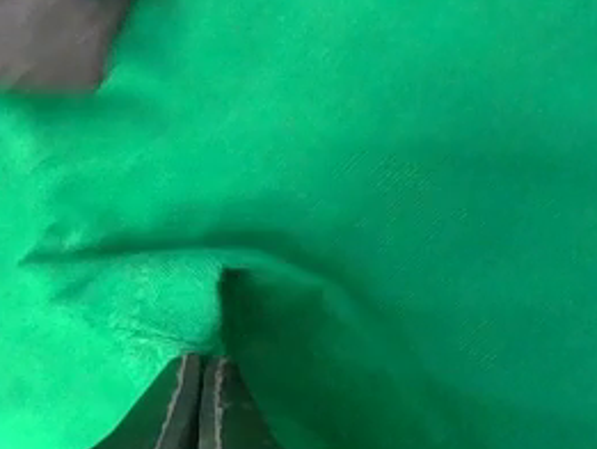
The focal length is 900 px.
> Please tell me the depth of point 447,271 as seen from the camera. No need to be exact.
About 14 centimeters
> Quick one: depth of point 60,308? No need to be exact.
About 19 centimeters
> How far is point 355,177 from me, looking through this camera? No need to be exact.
About 14 centimeters
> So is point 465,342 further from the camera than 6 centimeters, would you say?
Yep
